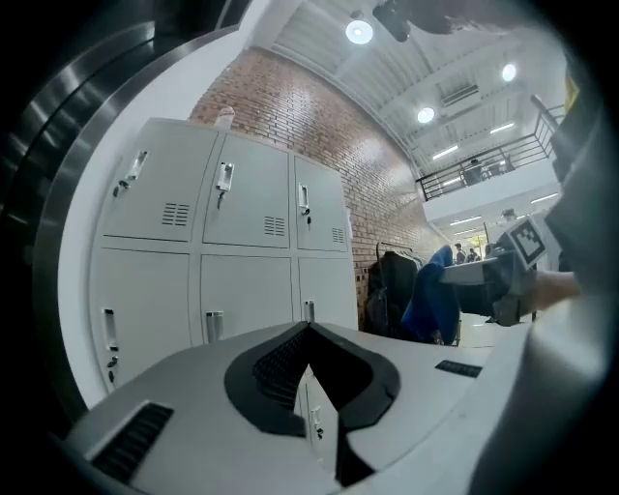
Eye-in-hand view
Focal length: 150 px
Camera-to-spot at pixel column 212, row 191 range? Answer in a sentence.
The z-distance from the camera to the spot at pixel column 212, row 191 is 36.8 centimeters.

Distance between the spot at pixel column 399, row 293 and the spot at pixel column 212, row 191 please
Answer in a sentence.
The actual distance between the spot at pixel column 399, row 293 and the spot at pixel column 212, row 191 is close to 140.9 centimeters.

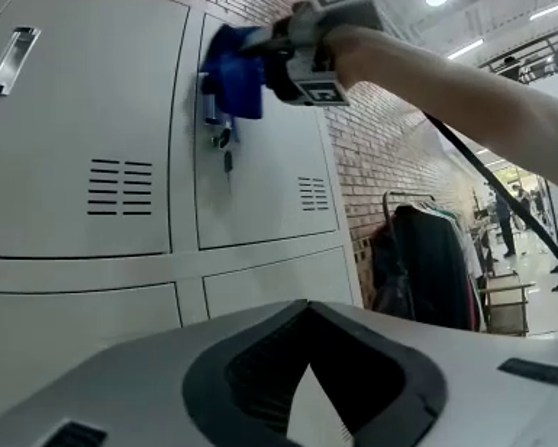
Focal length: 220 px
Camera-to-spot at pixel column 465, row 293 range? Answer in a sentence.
The z-distance from the camera to the spot at pixel column 465, row 293 is 85.1 centimeters.

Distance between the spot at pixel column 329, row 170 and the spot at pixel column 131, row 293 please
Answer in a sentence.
The actual distance between the spot at pixel column 329, row 170 and the spot at pixel column 131, row 293 is close to 38.1 centimeters.

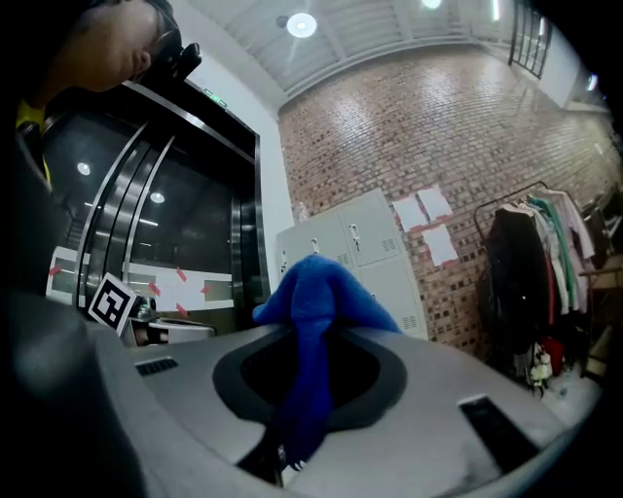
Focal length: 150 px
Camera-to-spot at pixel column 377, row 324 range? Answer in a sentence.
The z-distance from the camera to the spot at pixel column 377, row 324 is 8.1 centimeters.

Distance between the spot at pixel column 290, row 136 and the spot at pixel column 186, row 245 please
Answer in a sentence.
The actual distance between the spot at pixel column 290, row 136 and the spot at pixel column 186, row 245 is close to 239.4 centimeters.

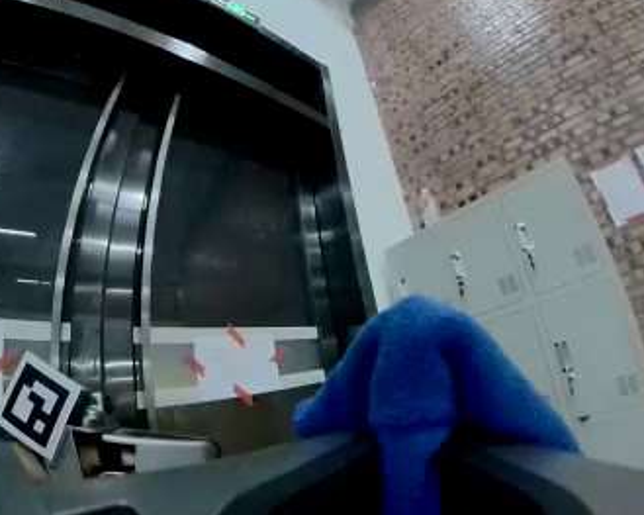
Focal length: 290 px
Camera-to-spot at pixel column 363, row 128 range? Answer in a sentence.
The z-distance from the camera to the spot at pixel column 363, row 128 is 202.9 centimeters.

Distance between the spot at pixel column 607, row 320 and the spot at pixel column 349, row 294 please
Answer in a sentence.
The actual distance between the spot at pixel column 607, row 320 and the spot at pixel column 349, row 294 is close to 103.3 centimeters.

